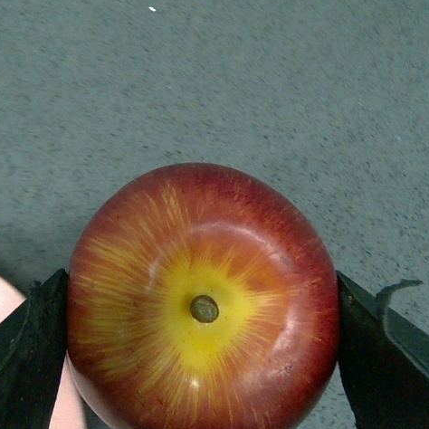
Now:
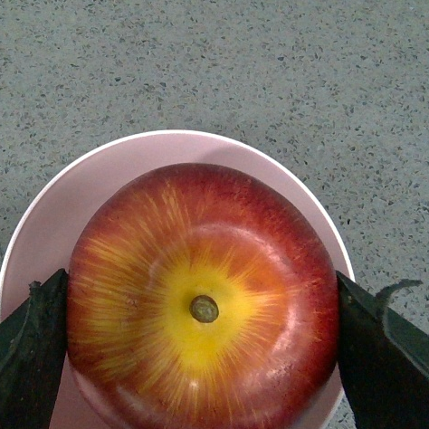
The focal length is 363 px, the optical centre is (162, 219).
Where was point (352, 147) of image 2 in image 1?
[317, 206]
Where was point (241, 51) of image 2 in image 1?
[237, 129]
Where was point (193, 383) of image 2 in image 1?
moved
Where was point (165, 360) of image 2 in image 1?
moved
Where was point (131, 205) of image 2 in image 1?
moved
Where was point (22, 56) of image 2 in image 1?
[74, 125]
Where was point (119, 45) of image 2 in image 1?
[147, 120]
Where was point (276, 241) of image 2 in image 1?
moved
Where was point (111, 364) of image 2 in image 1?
moved
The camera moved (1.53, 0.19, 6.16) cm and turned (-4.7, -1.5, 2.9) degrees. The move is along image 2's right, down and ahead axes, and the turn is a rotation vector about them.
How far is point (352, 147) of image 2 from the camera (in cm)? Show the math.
Same point in image 1: (317, 206)
Lens distortion: small
With the camera's turn undone = (317, 206) rotated by (4.7, 1.5, -2.9) degrees = (328, 167)
Parallax in x = 328 − 352 = -24 px
Pixels from centre = 328 − 162 = 166 px
Depth = (focal length × move right − pixels from centre × move ahead) / parallax = (363 × 1.53 − 166 × 6.16) / (-24) = (555.39 − 1022.56) / (-24) = -467.17 / (-24) = 19.5 cm
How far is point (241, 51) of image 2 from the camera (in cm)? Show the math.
Same point in image 1: (237, 129)
Lens distortion: small
With the camera's turn undone = (237, 129) rotated by (4.7, 1.5, -2.9) degrees = (243, 92)
Parallax in y = 92 − 51 = 41 px
Pixels from centre = 92 − 219 = -127 px
Depth = (focal length × move down − pixels from centre × move ahead) / parallax = (363 × 0.19 − (-127) × 6.16) / 41 = (68.97 − (-782.32)) / 41 = 851.29 / 41 = 20.8 cm
